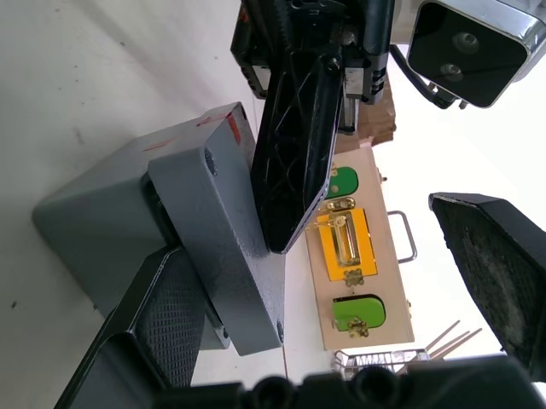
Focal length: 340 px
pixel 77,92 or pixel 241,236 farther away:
pixel 77,92
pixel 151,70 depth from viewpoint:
16.4 cm
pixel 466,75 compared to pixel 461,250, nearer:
pixel 461,250
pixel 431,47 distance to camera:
13.2 cm
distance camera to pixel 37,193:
9.2 cm
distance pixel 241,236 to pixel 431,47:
11.0 cm
